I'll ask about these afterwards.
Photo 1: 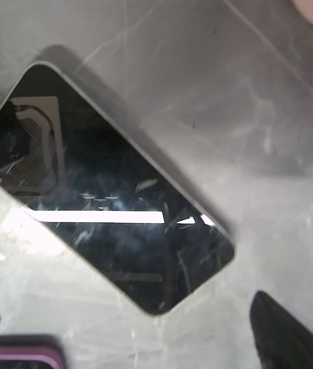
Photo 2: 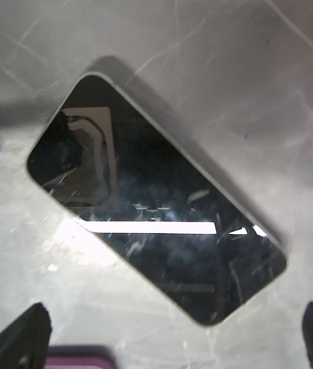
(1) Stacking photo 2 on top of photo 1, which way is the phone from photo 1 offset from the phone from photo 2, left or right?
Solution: left
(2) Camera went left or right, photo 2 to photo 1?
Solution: right
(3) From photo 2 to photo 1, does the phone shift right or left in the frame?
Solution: left
